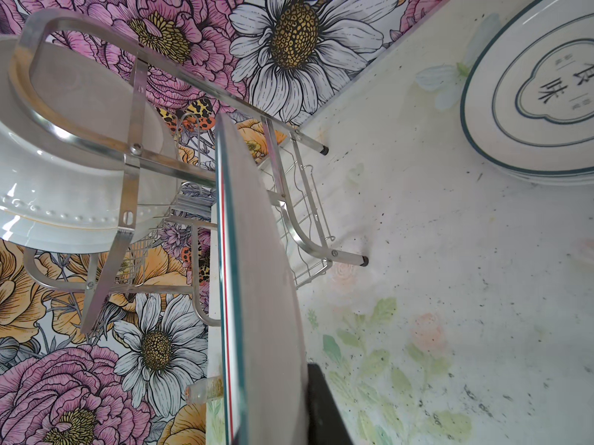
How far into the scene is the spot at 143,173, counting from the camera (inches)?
9.3
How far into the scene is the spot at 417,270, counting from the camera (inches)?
13.5
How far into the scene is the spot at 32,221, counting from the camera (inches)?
7.6
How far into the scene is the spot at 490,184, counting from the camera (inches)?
11.9
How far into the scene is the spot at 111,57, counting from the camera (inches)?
17.5
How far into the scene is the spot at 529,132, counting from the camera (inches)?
10.5
